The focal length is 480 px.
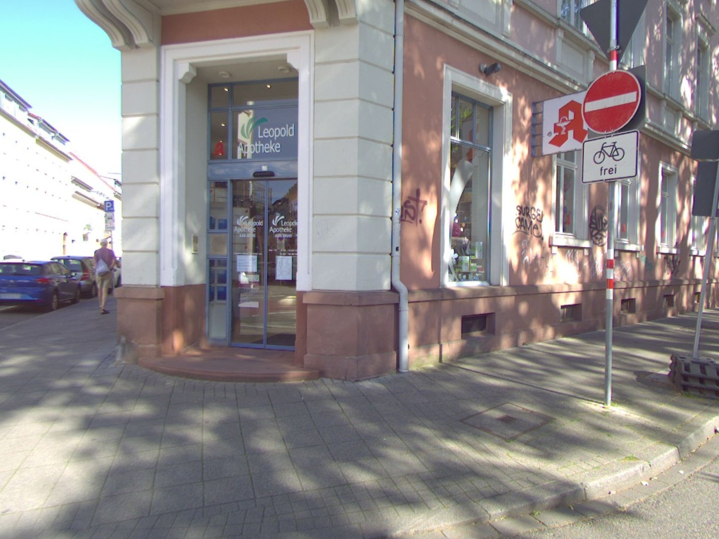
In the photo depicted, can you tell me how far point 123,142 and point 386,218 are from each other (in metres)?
3.30

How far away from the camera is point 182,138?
19.8 ft

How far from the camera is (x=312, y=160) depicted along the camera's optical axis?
17.8 feet

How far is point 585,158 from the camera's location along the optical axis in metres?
4.96

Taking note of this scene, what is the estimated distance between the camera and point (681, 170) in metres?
11.9

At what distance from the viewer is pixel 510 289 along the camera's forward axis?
7024mm

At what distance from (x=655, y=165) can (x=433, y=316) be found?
8114 mm

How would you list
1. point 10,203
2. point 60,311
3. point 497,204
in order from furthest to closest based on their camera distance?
point 10,203 > point 60,311 > point 497,204

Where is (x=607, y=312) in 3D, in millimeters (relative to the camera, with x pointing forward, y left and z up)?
(9212, -4807, -794)

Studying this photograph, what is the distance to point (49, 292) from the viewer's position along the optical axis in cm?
1365

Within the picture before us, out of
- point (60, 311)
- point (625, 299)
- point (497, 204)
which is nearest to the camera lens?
point (497, 204)

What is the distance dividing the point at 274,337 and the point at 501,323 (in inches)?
132

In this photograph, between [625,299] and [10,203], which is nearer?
[625,299]

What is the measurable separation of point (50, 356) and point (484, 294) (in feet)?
19.2

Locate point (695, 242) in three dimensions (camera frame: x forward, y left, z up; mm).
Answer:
(13310, -9481, 720)

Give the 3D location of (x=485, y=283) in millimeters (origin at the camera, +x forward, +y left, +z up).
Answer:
(6909, -1813, -196)

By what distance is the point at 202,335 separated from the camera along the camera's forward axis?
6582mm

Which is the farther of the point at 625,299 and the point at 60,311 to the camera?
the point at 60,311

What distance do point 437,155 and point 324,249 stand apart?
76.3 inches

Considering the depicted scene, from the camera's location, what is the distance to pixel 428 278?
6058mm

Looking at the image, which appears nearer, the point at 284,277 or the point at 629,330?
the point at 284,277

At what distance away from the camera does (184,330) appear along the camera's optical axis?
6.11 meters

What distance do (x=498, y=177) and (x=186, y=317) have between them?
4.76 metres
